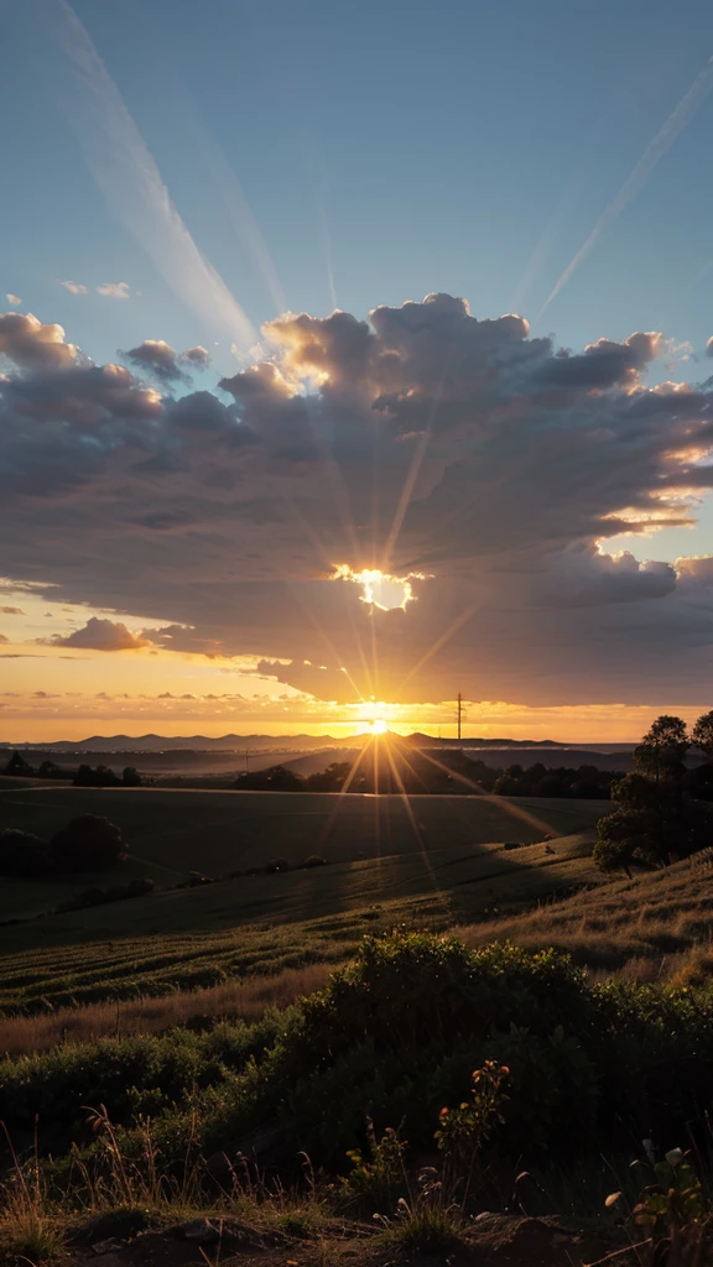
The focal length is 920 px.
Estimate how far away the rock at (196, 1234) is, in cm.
482.0
